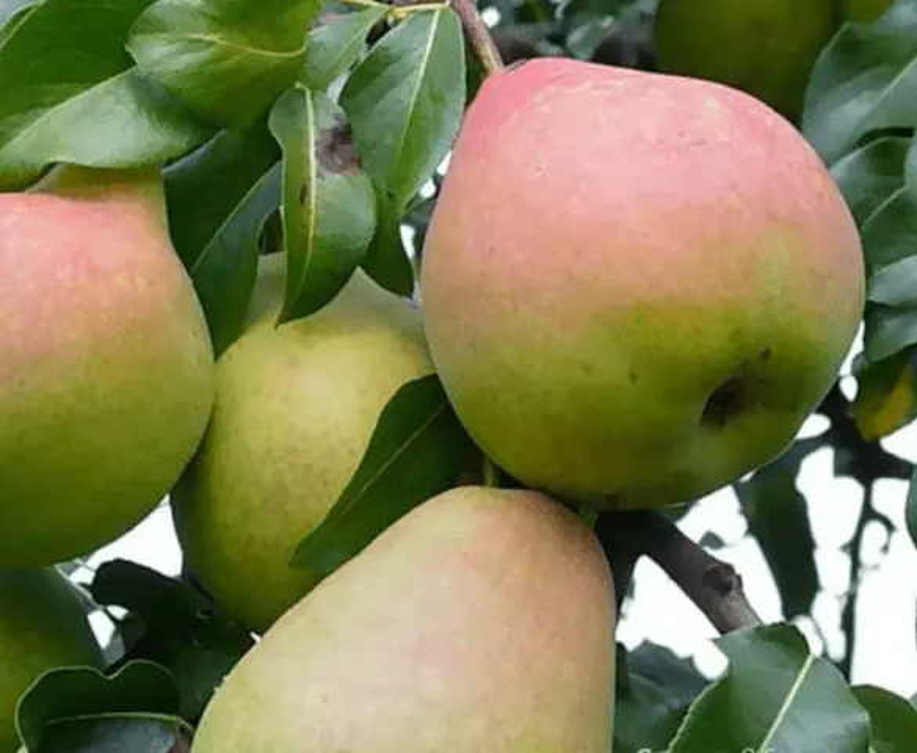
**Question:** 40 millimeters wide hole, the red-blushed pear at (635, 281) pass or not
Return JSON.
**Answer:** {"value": false}

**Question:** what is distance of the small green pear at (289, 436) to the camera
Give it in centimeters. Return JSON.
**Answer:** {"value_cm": 51.1}

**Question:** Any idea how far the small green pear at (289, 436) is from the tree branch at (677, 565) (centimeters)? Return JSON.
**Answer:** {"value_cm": 7.9}

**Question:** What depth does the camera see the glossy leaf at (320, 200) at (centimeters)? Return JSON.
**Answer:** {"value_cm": 49.6}

